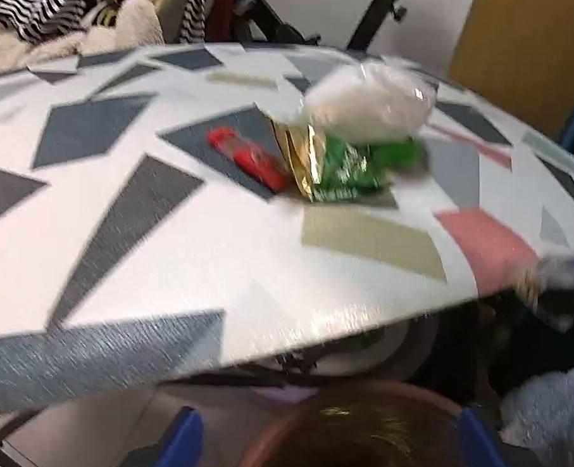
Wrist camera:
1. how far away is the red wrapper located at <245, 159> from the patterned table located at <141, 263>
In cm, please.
Approximately 10.9 cm
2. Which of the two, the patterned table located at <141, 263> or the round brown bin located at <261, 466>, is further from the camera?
The round brown bin
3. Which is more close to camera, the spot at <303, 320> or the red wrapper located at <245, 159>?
The spot at <303, 320>
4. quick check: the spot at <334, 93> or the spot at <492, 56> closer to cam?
The spot at <334, 93>
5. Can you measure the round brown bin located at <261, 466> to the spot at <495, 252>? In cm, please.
Approximately 23.9 cm
